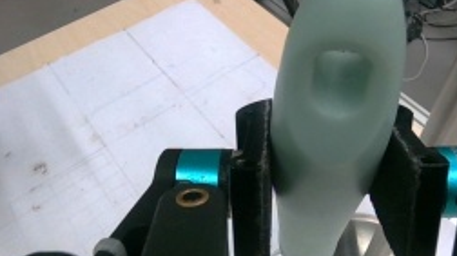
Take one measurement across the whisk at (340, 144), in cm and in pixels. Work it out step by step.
True span ~ 2.5 cm
Edge pixels: (271, 132), (381, 152)
Span in the image = sqrt((381 - 271)**2 + (152 - 132)**2) = 112 px
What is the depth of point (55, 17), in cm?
169.2
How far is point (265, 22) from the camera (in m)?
0.691
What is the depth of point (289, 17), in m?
1.702
